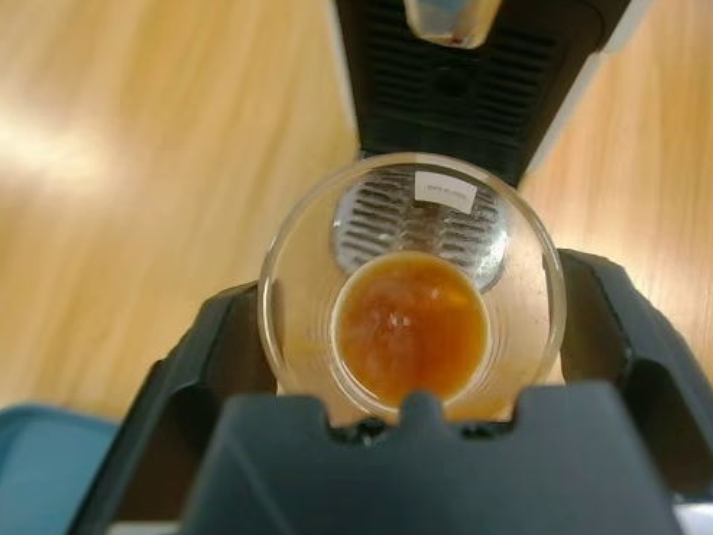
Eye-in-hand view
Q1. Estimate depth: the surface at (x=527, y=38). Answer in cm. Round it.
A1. It's 14 centimeters away.

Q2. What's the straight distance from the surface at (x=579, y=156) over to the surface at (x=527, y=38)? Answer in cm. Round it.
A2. The distance is about 14 centimeters.

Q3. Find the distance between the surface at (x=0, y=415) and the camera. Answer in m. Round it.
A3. Roughly 0.22 meters from the viewpoint.

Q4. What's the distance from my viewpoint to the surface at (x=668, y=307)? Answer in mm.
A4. Approximately 216 millimeters.

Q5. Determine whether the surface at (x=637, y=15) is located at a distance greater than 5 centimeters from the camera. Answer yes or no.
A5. yes

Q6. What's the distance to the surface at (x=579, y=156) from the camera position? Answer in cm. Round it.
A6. The depth is 25 centimeters.

